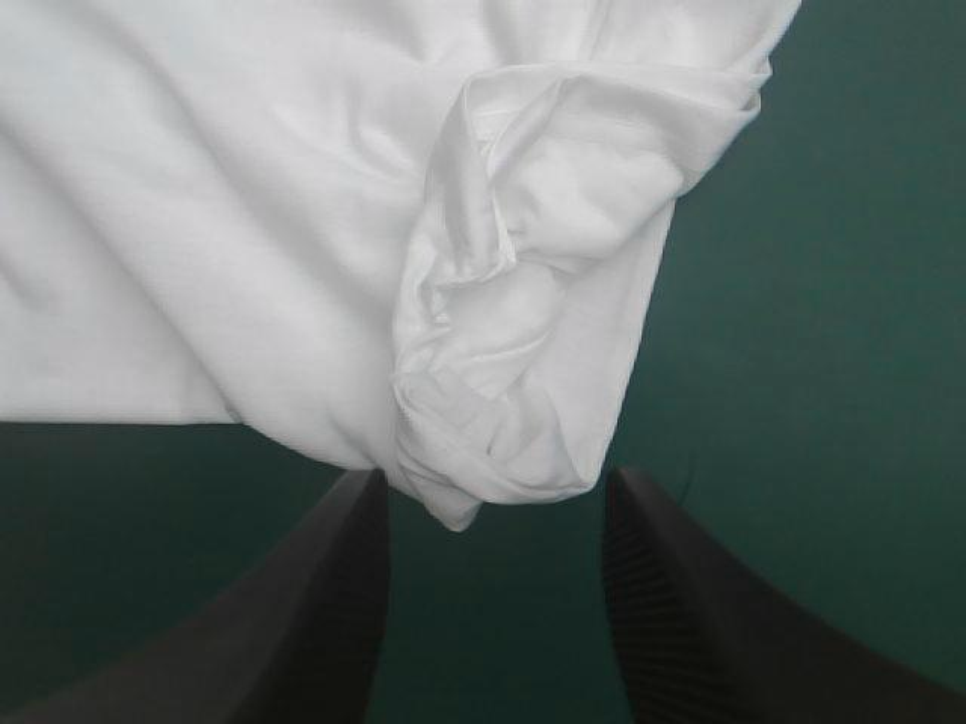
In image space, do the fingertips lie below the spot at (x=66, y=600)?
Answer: no
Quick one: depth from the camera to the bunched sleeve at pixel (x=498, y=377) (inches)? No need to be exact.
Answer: 10
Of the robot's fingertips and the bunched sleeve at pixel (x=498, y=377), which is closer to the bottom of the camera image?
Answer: the robot's fingertips
